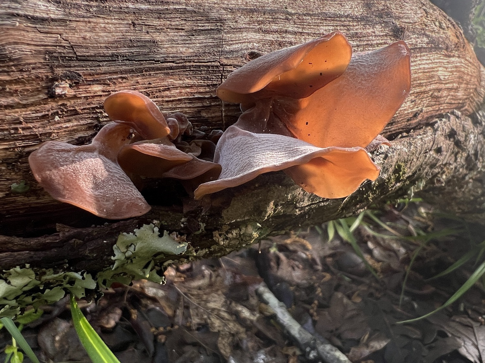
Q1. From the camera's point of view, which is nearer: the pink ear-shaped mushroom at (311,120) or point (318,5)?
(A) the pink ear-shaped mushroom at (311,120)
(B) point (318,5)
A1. (A)

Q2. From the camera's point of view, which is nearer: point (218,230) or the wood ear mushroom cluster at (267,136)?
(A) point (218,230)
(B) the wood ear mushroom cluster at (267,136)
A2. (B)

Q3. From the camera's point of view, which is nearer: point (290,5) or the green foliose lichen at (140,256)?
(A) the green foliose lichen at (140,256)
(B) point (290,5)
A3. (A)

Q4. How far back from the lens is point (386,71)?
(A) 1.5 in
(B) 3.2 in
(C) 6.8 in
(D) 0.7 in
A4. (C)

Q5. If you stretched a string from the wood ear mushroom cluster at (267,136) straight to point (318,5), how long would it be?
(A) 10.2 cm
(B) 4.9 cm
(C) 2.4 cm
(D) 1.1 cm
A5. (A)

